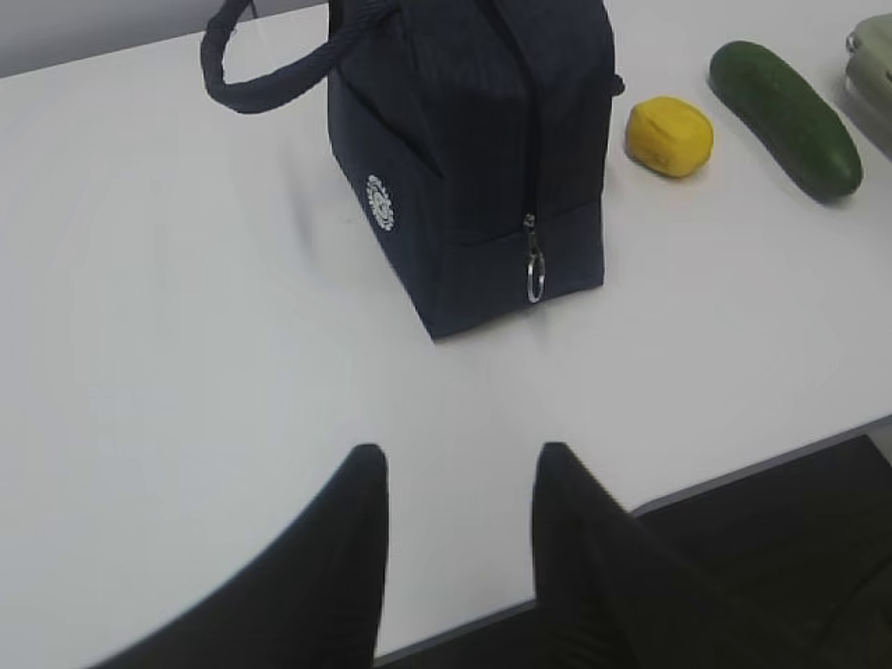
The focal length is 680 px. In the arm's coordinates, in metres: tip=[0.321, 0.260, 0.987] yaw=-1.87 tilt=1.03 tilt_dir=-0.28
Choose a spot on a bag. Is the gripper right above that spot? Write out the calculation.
Bag: at (474, 155)
Spot straight below the gripper: below the image
Error right in the image ≈ 0.006 m
Error up in the image ≈ 0.234 m
Image right, in the arm's axes = (cos(yaw), sin(yaw)) = (cos(-1.87), sin(-1.87)) = (-0.295, -0.956)
Image up, in the arm's axes = (-sin(yaw), cos(yaw)) = (0.956, -0.295)
Move = error right · image right + error up · image up = 0.006 · (-0.295, -0.956) + 0.234 · (0.956, -0.295) = (0.222, -0.075) m
New position = tip + move = (0.321, 0.260) + (0.222, -0.075) = (0.543, 0.185) m
Distance to move = √(0.222² + (-0.075)²) = 0.234 m
Lined up (within 0.02 m)? 0.234 ≥ 0.02, so no
